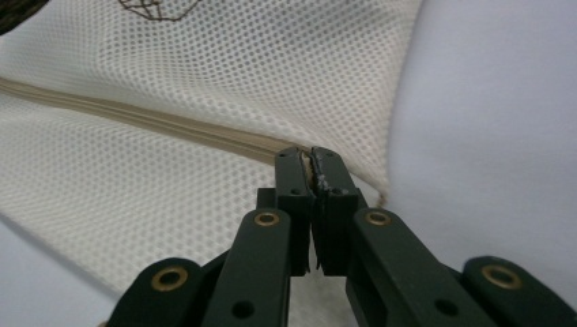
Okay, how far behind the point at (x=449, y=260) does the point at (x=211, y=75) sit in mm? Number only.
59
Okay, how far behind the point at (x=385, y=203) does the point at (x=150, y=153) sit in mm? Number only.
34
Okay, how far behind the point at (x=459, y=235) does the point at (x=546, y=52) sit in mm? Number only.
32
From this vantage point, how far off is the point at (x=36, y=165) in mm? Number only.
173
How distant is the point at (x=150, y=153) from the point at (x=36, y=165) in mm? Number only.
82
